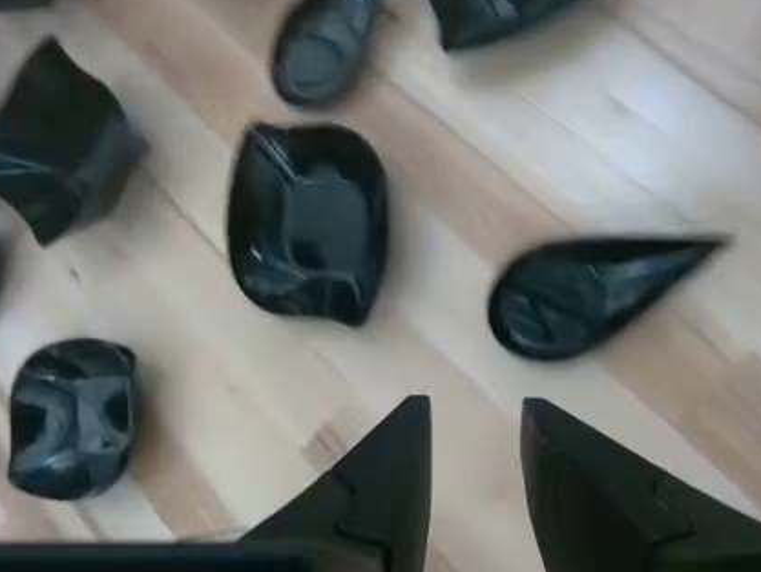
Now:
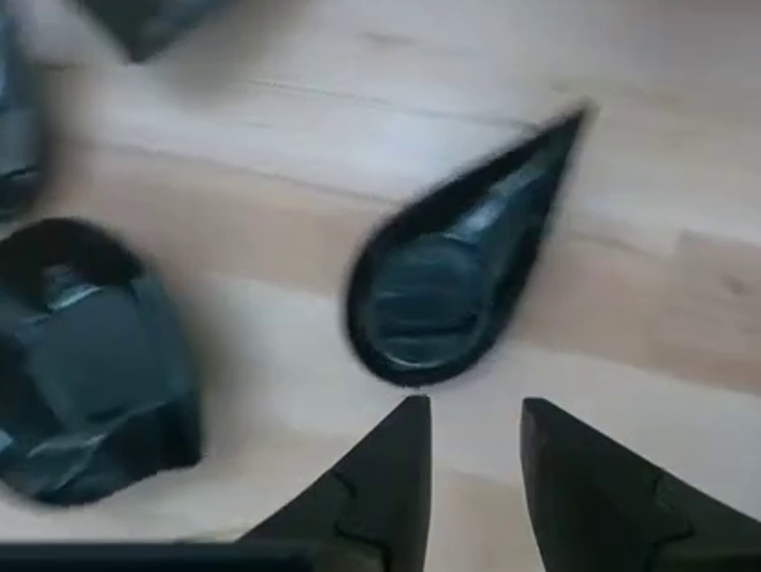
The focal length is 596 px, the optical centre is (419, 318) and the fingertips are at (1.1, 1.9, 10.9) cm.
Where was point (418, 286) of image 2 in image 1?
[551, 290]
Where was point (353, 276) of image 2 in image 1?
[513, 263]
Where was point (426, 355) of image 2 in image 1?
[534, 337]
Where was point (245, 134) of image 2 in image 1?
[490, 125]
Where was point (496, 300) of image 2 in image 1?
[598, 327]
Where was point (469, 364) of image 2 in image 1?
[560, 359]
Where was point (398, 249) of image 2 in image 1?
[552, 260]
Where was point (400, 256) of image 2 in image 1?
[550, 265]
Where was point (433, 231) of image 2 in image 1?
[583, 260]
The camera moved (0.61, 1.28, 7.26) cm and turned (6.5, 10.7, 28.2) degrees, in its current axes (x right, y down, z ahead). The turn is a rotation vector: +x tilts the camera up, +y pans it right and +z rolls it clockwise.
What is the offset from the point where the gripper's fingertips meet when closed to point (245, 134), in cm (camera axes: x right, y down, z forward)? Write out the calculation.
Same point in image 1: (490, 125)
Lens distortion: small
Without the rotation = (490, 125) rotated by (-6.5, -10.7, -28.2) degrees = (301, 210)
Parallax in y = 210 - 134 = 76 px
Pixels from centre = 210 - 318 = -108 px
Depth = (focal length * move down - pixels from centre * move ahead) / parallax = (596 * 1.28 - (-108) * 7.26) / 76 = (762.88 - (-784.08)) / 76 = 1546.96 / 76 = 20.4 cm
Right of the camera = (x - centre x) * depth / focal length = (245 - 419) * 20.4 / 596 = -6.0 cm
Down from the camera = (y - centre y) * depth / focal length = (134 - 318) * 20.4 / 596 = -6.3 cm
From the fingertips = (right, down, depth) - fingertips = (-6.0, -6.3, 20.4) - (1.1, 1.9, 10.9) = (-7.1, -8.2, 9.5) cm
Is that point where the fingertips would close? no
